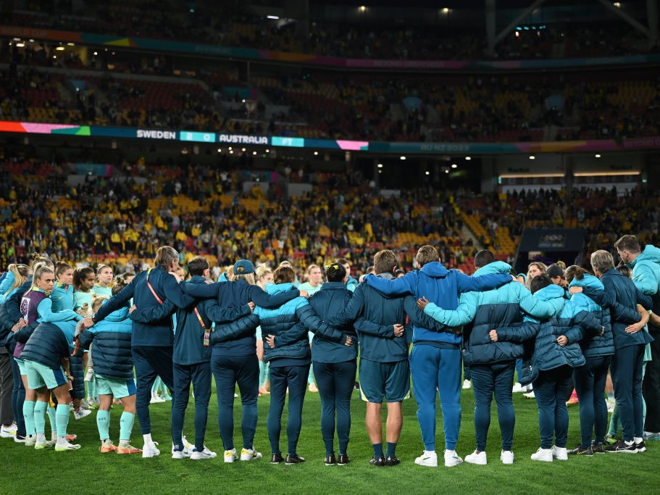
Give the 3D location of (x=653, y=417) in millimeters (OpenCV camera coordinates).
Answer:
(3827, 2009, 10208)

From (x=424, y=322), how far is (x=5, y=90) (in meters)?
38.5

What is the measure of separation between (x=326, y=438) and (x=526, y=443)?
268 cm

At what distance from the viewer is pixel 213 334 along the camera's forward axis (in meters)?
9.00

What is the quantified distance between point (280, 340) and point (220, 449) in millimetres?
1831

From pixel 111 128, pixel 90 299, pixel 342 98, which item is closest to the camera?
pixel 90 299

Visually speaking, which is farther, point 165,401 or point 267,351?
point 165,401

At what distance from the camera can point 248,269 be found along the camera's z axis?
923cm

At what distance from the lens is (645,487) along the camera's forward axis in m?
8.03

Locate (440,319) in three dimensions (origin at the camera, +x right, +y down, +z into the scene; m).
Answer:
(1.10, 0.72, 8.57)

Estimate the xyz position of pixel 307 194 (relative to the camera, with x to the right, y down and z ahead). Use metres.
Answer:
(-1.22, -2.87, 46.36)

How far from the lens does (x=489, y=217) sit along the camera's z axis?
47.4 meters

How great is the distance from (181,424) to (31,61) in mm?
40031

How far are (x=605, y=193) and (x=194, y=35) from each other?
82.1 ft

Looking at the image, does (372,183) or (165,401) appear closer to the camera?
(165,401)

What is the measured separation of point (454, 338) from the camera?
344 inches

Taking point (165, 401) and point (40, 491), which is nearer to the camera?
point (40, 491)

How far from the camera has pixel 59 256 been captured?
34857 millimetres

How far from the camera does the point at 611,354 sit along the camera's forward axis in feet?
31.1

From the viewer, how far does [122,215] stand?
39387mm

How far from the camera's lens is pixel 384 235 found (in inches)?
1740

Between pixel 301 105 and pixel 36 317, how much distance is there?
42198mm

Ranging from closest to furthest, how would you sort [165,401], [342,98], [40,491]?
[40,491] → [165,401] → [342,98]
